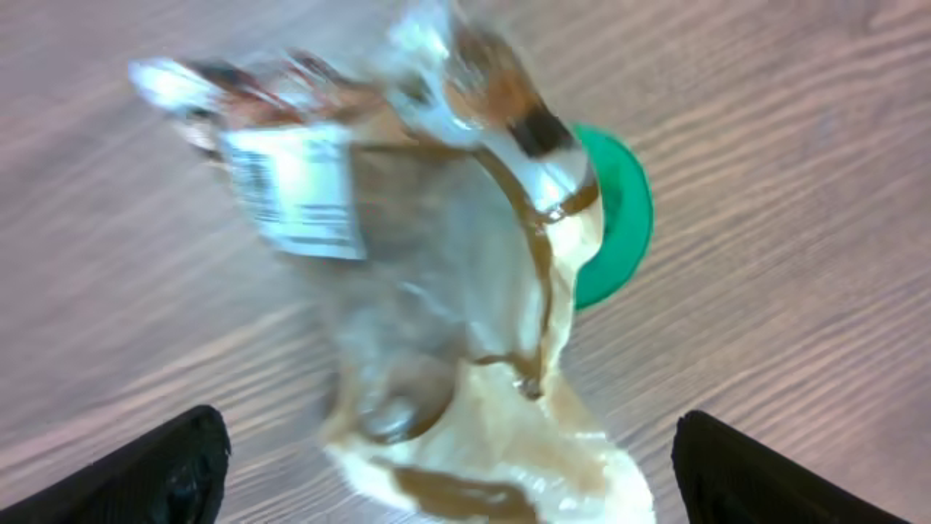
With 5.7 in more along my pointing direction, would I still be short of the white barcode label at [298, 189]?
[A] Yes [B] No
B
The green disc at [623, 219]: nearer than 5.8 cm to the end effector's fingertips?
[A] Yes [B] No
B
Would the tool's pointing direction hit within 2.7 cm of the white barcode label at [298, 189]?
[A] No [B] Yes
A
